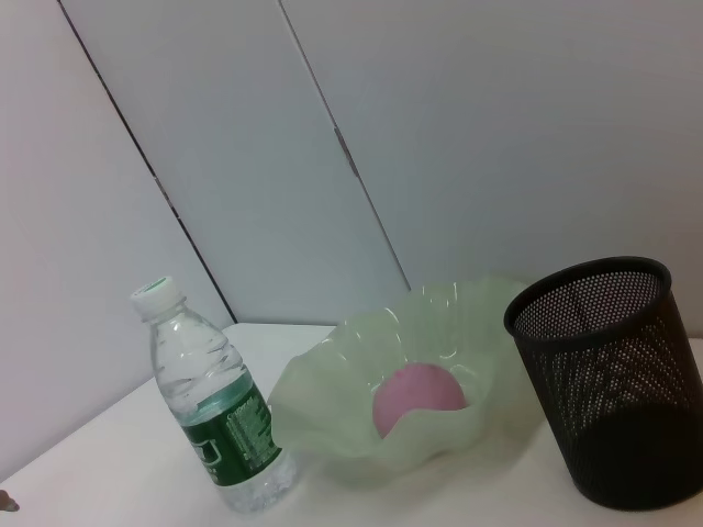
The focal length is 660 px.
The camera sees the bottle at a depth of 45.4cm.
The estimate for the length of the bottle is 17.8cm.
